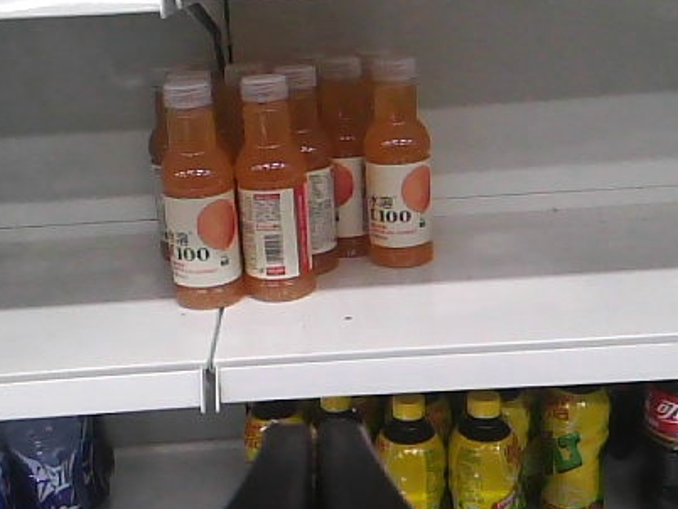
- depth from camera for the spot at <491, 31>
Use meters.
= 0.911
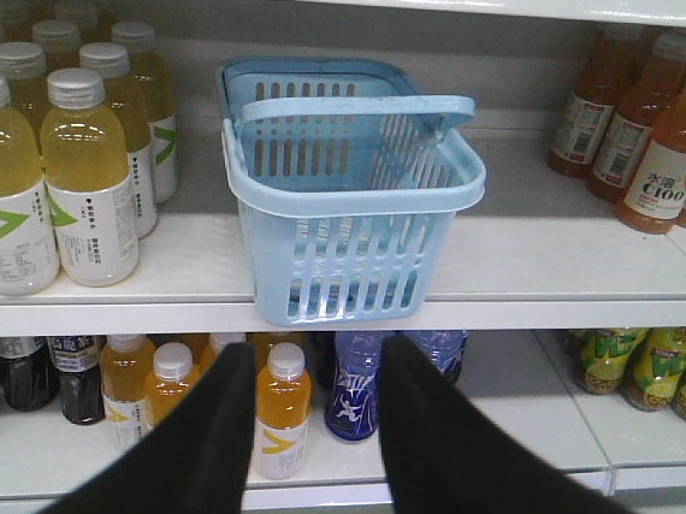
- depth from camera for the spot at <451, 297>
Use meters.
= 0.580
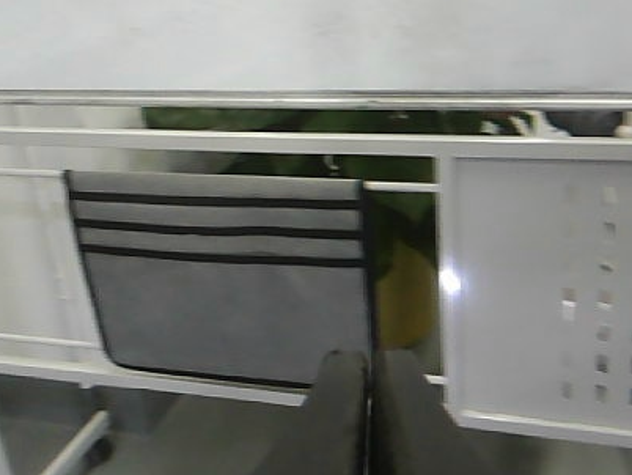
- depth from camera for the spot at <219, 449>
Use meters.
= 1.644
